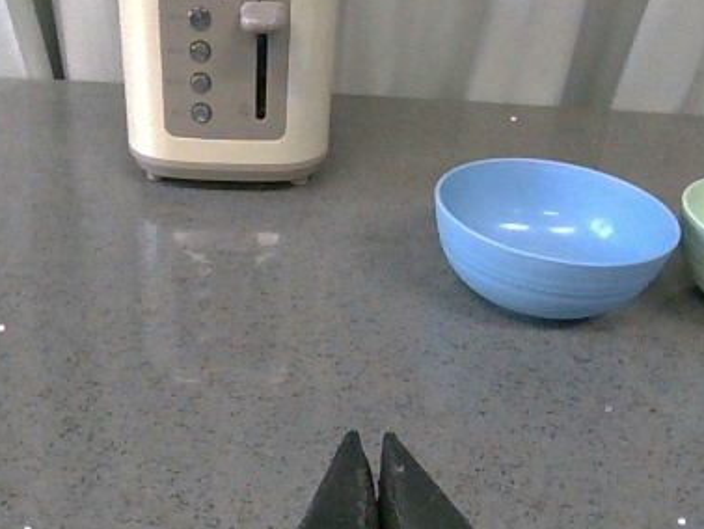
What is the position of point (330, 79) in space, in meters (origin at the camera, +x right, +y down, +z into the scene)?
(-0.016, -0.129, 0.526)

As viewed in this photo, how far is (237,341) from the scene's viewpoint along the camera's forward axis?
0.388 metres

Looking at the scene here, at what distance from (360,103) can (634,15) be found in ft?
0.938

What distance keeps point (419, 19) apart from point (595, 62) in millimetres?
197

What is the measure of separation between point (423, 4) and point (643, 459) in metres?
0.545

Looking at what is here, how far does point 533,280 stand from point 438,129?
0.359 m

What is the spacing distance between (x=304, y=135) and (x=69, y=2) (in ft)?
1.158

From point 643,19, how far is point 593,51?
5.5cm

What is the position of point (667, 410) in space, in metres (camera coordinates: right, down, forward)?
(0.153, 0.071, 0.370)

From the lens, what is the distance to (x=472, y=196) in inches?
18.67

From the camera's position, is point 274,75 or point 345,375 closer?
point 345,375

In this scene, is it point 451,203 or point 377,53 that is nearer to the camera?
point 451,203

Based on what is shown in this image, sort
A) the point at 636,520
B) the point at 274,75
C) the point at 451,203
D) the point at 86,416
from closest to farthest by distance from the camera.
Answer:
1. the point at 636,520
2. the point at 86,416
3. the point at 451,203
4. the point at 274,75

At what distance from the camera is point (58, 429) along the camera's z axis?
0.318 m

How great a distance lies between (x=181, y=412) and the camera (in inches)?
13.21

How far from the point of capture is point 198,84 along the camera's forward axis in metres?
0.497

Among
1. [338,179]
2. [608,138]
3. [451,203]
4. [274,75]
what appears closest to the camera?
[451,203]

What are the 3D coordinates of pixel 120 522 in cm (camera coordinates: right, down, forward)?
(-9.0, 10.0, 27.6)

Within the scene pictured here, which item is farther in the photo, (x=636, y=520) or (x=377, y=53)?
(x=377, y=53)

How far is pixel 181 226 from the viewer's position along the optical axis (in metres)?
0.497

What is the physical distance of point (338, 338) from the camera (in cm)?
39.8

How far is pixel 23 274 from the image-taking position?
0.429 meters

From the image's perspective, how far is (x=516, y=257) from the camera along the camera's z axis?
0.380 meters
